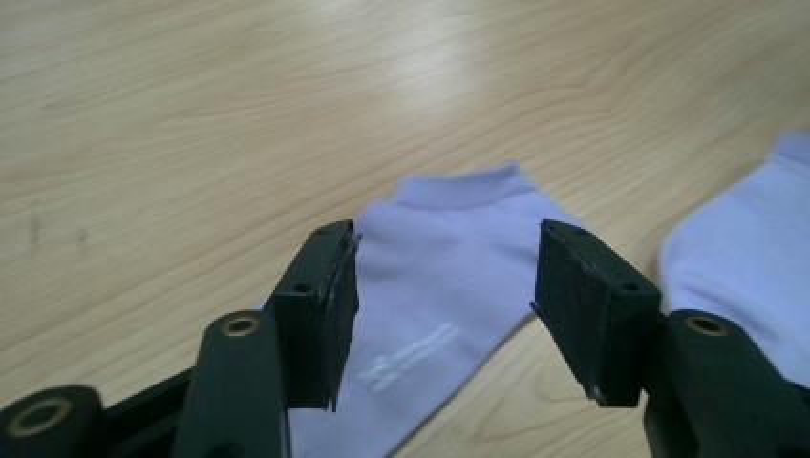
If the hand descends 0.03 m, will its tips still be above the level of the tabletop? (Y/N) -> Y
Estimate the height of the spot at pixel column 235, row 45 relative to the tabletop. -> It's 0.000 m up.
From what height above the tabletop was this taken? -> The camera is at 0.167 m.
